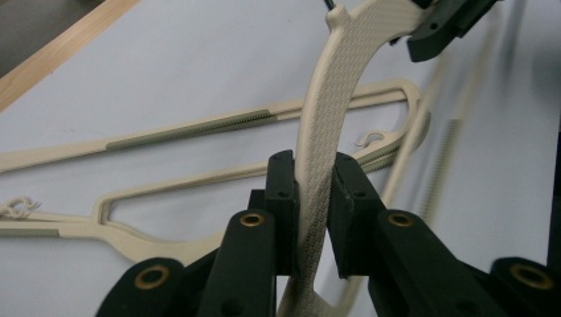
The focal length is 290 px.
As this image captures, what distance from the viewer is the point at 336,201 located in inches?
3.48

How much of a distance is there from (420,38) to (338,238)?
0.286 ft

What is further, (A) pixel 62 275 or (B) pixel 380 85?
(B) pixel 380 85

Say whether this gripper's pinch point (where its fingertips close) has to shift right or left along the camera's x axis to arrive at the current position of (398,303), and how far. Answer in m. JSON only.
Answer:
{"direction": "right", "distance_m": 0.017}

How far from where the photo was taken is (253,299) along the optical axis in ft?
0.164

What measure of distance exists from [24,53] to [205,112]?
66.36 inches

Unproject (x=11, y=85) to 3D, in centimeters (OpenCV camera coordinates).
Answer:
(-34.2, -9.3, 36.2)

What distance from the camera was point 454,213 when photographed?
206 millimetres

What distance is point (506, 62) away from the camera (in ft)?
0.899

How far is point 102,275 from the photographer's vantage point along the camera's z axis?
0.208m

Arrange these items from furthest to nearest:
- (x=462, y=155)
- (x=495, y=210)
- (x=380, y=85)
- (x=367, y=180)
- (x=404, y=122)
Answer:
1. (x=380, y=85)
2. (x=404, y=122)
3. (x=462, y=155)
4. (x=495, y=210)
5. (x=367, y=180)

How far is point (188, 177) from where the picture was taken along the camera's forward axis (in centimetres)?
23.9

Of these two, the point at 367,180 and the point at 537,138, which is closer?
the point at 367,180

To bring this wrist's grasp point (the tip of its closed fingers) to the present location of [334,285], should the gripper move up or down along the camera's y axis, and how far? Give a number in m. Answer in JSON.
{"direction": "down", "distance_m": 0.077}

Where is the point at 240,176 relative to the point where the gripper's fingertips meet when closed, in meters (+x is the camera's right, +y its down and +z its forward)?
(-0.043, 0.007, 0.126)

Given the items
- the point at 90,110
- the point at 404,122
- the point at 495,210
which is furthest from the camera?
the point at 90,110

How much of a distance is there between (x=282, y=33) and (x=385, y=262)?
1.031 ft

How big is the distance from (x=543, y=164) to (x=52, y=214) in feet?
1.292

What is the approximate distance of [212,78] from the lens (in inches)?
11.94

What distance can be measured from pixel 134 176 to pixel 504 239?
0.289m

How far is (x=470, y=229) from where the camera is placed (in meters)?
0.200

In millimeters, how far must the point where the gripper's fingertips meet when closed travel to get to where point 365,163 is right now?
132

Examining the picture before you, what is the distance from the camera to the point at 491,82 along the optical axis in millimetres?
264

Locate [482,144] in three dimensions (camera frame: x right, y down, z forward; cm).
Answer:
(16.4, -1.1, 23.2)

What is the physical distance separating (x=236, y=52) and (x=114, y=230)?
21.7 centimetres

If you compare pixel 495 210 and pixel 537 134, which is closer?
pixel 495 210

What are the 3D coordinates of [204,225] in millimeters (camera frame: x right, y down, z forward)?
(-59, 51, 221)
